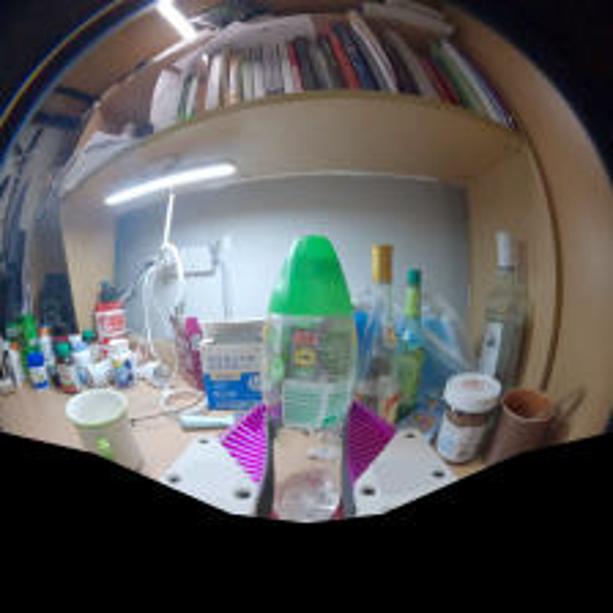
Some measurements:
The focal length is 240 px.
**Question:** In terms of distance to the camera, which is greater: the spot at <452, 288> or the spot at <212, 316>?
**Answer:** spot at <212, 316>

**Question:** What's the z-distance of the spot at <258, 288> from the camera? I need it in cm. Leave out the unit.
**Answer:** 62.0

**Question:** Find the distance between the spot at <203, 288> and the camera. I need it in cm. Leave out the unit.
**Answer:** 63.7

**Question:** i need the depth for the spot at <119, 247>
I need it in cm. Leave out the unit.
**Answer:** 65.3

